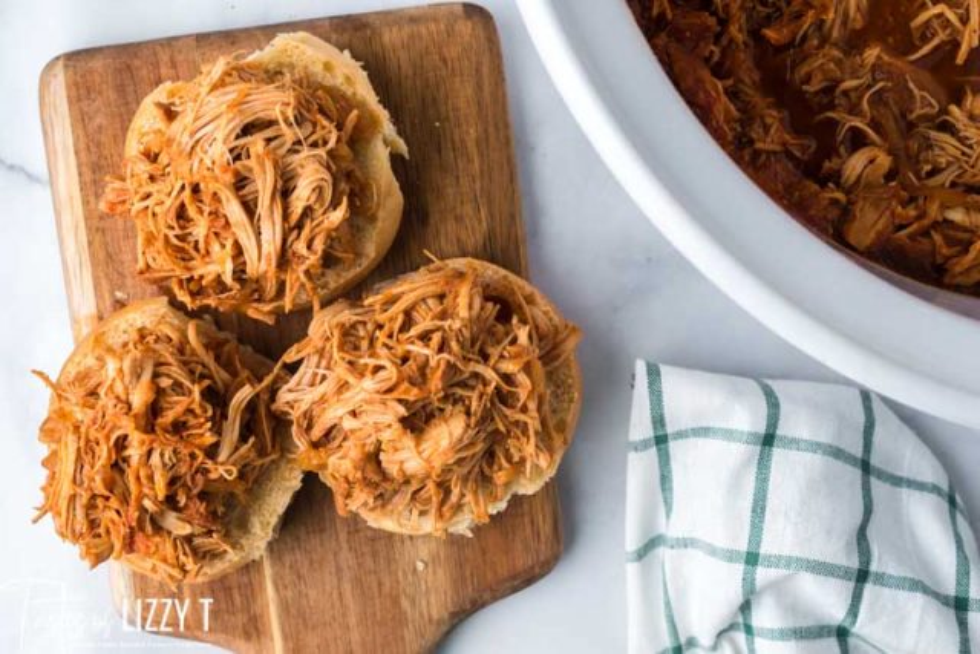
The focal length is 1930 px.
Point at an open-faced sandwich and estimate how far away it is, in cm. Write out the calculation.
Location: (435, 397)
Edges: (297, 452), (576, 342)
Apparent size = √((576 - 297)² + (452 - 342)²) = 300 px
Physical size ≈ 10.3 cm
Depth = focal length · physical size / apparent size = 1930 · 10.3 / 300 = 66.3 cm
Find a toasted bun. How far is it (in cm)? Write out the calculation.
Location: (346, 403)
Edges: (294, 434), (576, 360)
Apparent size = √((576 - 294)² + (434 - 360)²) = 292 px
Physical size ≈ 10.2 cm
Depth = focal length · physical size / apparent size = 1930 · 10.2 / 292 = 67.4 cm
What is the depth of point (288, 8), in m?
0.707
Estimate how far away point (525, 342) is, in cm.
65.8
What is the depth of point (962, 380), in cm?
51.7
